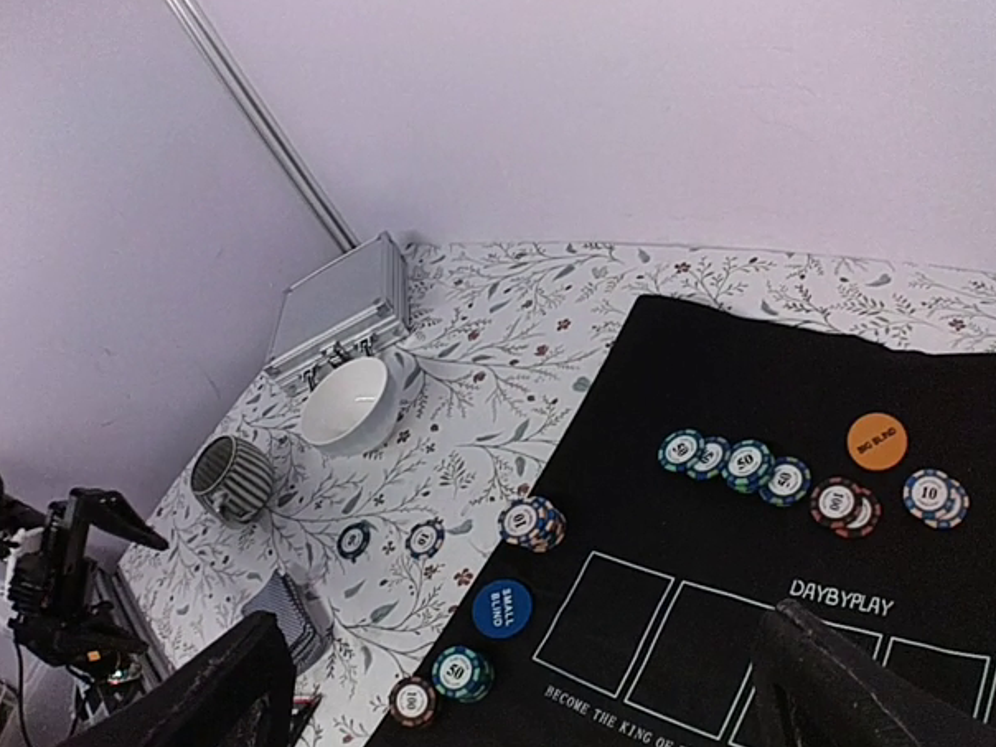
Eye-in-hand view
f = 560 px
Operator: Is the orange button located at <878, 439> leftward or rightward of the gripper?
Robot: Right.
Operator: Please report the left/right offset of the blue button located at <503, 601> from the gripper. (in m) Round it.
Robot: 0.01 m to the left.
Operator: would 0.5 m of forward travel leave the gripper short of the blue button located at <503, 601>
Robot: No.
Operator: How far does the hand have to reach forward to get level with the orange button located at <878, 439>? (in m) Round it.
Robot: 0.24 m.
